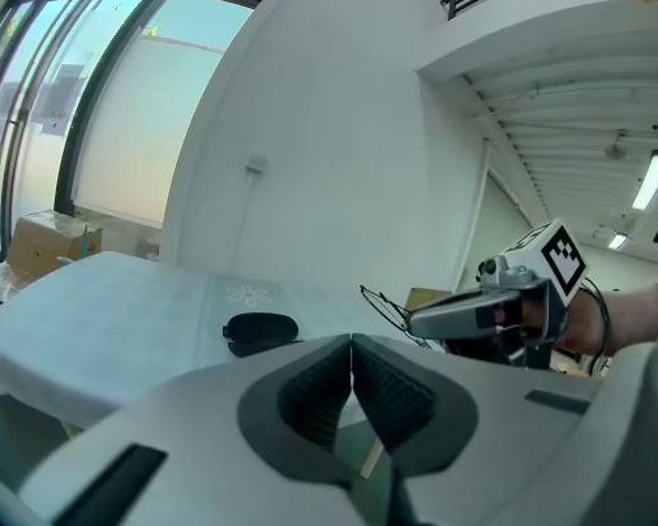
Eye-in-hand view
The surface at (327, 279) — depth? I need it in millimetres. 1218 millimetres.
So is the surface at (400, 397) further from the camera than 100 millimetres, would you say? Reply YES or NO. NO.
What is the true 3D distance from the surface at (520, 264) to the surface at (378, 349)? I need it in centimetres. 17.9 centimetres.
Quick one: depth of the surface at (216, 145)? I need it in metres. 0.794 metres.
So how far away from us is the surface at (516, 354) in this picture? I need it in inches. 5.2 inches.
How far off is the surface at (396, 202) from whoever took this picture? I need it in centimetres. 124.5 centimetres.
